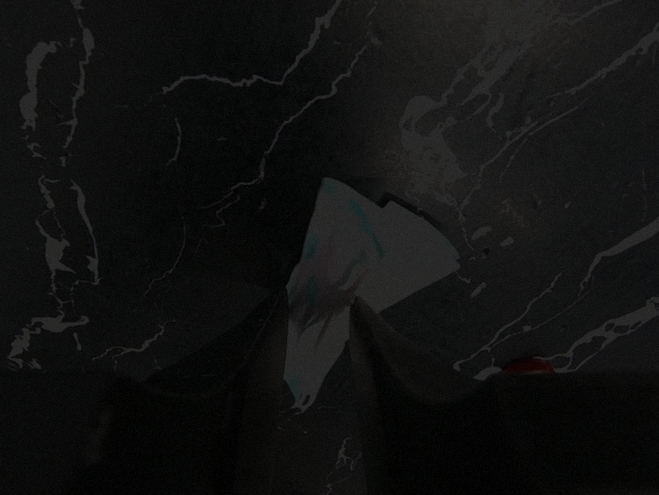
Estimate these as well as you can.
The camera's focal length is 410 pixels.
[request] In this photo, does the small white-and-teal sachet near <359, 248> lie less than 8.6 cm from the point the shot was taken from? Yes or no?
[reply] no
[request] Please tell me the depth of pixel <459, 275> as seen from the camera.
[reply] 15.5 cm, roughly.
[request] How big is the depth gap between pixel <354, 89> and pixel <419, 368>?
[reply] Pixel <354, 89> sits 3.2 cm further back.
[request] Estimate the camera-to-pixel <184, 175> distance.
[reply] Roughly 12.5 cm.
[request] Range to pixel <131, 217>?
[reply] Maybe 13.3 cm.
